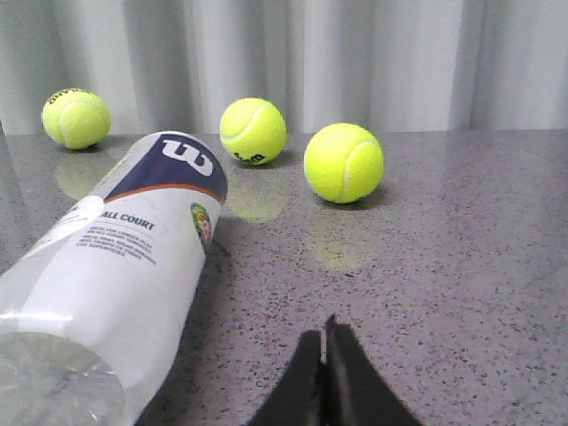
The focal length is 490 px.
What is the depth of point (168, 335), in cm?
19.8
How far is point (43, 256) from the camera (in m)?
0.19
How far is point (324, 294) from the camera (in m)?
0.29
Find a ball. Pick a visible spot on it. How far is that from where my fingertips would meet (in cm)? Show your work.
Where the fingertips would meet: at (330, 365), depth ≈ 11.7 cm
Ball: at (253, 125), depth ≈ 48.0 cm
Ahead = object depth - fingertip depth = 48.0 - 11.7 = 36.3 cm
Right of the fingertips ≈ -6.6 cm
Down from the fingertips ≈ -13.3 cm
Straight-line distance = √(ahead² + right² + down²) = √(36.3² + (-6.6)² + (-13.3)²) = 39.2 cm
